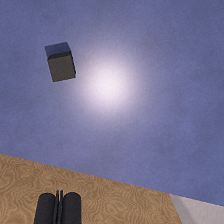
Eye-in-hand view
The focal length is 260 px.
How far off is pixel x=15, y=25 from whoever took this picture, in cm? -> 34.1 cm
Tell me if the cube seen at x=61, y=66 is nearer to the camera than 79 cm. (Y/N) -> Y
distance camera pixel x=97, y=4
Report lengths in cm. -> 34.4 cm
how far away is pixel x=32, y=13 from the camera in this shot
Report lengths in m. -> 0.338 m
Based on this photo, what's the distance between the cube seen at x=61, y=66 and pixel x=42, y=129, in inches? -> 4.7 in
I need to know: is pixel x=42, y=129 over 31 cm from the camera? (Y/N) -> Y
